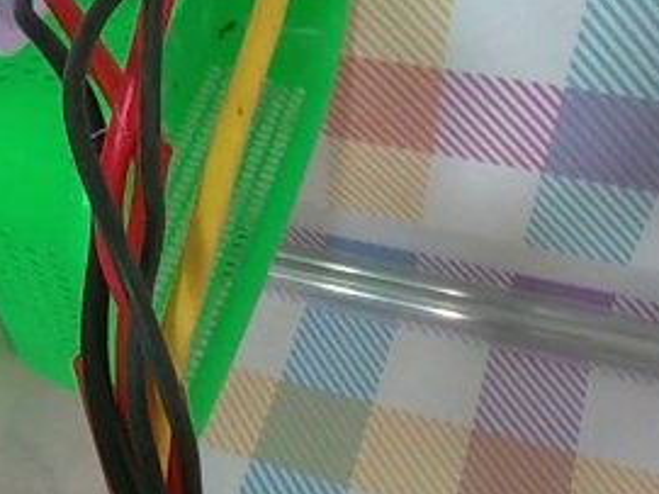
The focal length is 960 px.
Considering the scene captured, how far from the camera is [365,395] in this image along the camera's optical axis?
88.1cm

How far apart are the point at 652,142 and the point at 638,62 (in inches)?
2.91

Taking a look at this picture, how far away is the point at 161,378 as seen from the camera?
85 mm

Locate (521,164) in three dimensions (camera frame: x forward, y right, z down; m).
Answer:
(0.803, 0.150, -0.065)

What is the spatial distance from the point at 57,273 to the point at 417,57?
1.458 ft

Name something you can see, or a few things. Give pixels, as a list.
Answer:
- cables (137,324)

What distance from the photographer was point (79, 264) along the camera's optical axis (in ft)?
1.143

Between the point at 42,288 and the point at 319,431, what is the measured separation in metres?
0.501

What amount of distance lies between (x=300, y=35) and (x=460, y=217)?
0.863 ft

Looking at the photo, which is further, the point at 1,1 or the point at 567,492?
the point at 567,492

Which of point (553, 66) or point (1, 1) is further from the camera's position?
point (553, 66)

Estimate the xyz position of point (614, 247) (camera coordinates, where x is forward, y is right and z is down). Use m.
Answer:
(0.847, 0.234, 0.002)

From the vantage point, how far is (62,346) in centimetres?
42.8

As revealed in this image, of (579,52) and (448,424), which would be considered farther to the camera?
(448,424)

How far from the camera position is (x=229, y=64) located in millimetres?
670

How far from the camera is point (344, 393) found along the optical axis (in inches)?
34.73

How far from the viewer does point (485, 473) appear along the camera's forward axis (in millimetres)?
836

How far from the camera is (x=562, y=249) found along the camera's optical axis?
865mm
